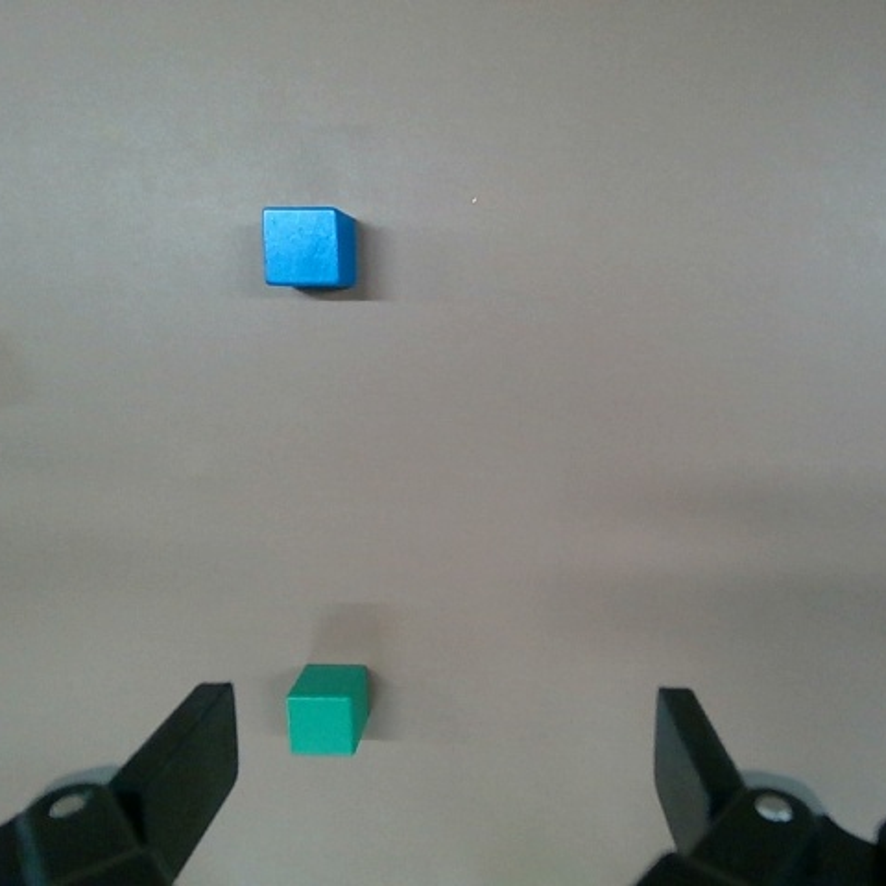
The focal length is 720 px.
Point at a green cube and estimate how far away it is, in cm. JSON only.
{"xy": [331, 693], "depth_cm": 53.4}
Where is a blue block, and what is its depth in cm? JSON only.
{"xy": [309, 240], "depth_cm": 45.9}
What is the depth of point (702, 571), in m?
0.549
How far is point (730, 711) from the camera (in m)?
0.572
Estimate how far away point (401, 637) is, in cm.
56.7
